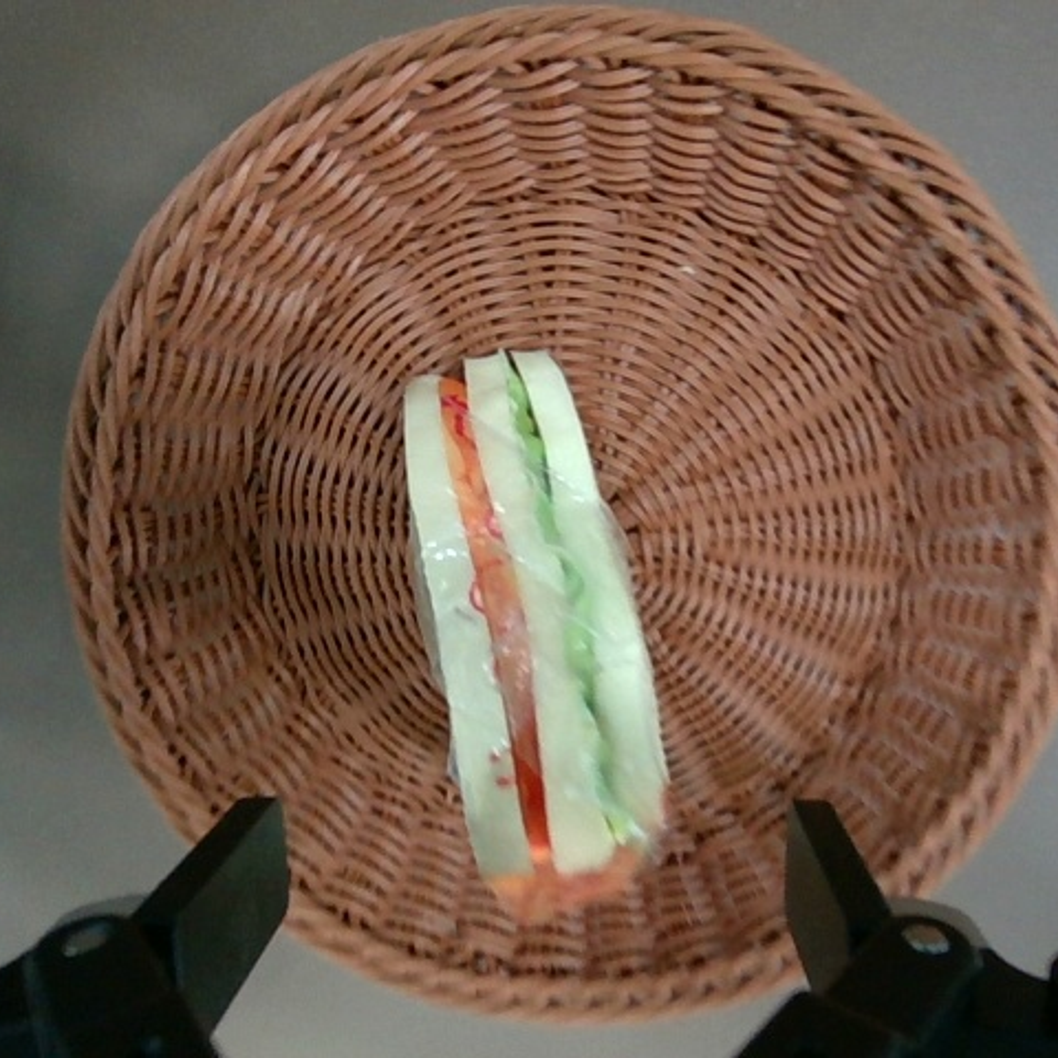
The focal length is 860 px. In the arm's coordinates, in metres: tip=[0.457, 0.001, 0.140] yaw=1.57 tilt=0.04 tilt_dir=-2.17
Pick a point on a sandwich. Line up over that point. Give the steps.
Sandwich: at (527, 611)
Where the gripper would land: (552, 764)
Offset right in the image ≈ -0.008 m
Offset up in the image ≈ 0.028 m
Image right, in the arm's axes = (cos(yaw), sin(yaw)) = (cos(1.57), sin(1.57)) = (0.001, 1.000)
Image up, in the arm's axes = (-sin(yaw), cos(yaw)) = (-1.000, 0.001)
Move = offset right * image right + offset up * image up = -0.008 * (0.001, 1.000) + 0.028 * (-1.000, 0.001) = (-0.028, -0.008) m
New position = tip + move = (0.457, 0.001) + (-0.028, -0.008) = (0.429, -0.007) m
Length of the move = sqrt((-0.028)^2 + (-0.008)^2) = 0.029 m
Lined up before the move (within 0.02 m)? 0.029 >= 0.02, so no
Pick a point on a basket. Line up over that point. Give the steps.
Basket: at (799, 325)
Where the gripper would land: (552, 764)
Offset right in the image ≈ 0.071 m
Offset up in the image ≈ 0.103 m
Image right, in the arm's axes = (cos(yaw), sin(yaw)) = (cos(1.57), sin(1.57)) = (0.001, 1.000)
Image up, in the arm's axes = (-sin(yaw), cos(yaw)) = (-1.000, 0.001)
Move = offset right * image right + offset up * image up = 0.071 * (0.001, 1.000) + 0.103 * (-1.000, 0.001) = (-0.103, 0.071) m
New position = tip + move = (0.457, 0.001) + (-0.103, 0.071) = (0.354, 0.072) m
Length of the move = sqrt((-0.103)^2 + 0.071^2) = 0.125 m
Lined up before the move (within 0.02 m)? 0.125 >= 0.02, so no
